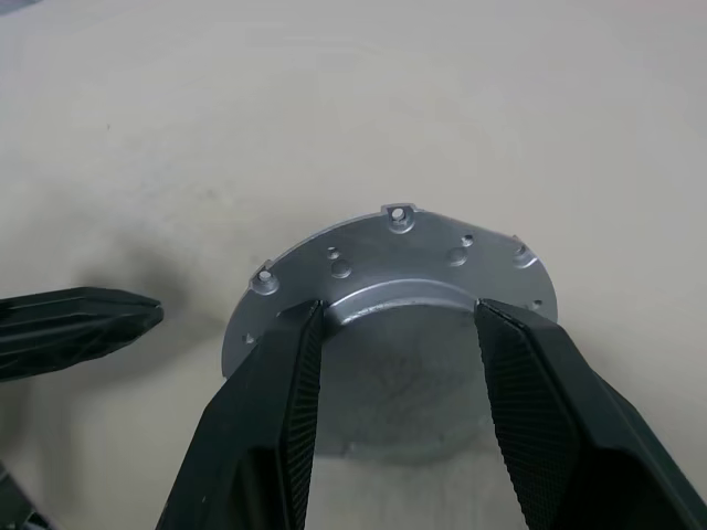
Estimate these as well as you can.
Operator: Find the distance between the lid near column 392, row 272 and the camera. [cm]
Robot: 10.1 cm.
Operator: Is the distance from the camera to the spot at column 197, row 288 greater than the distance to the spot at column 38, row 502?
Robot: Yes.
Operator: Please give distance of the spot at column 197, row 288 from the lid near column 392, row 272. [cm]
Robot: 15.6 cm.
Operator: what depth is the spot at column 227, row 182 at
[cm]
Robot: 27.9 cm.
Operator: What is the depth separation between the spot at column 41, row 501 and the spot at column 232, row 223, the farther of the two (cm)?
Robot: 7.8 cm.
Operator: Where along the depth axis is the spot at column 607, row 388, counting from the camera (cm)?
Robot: 6.5 cm.
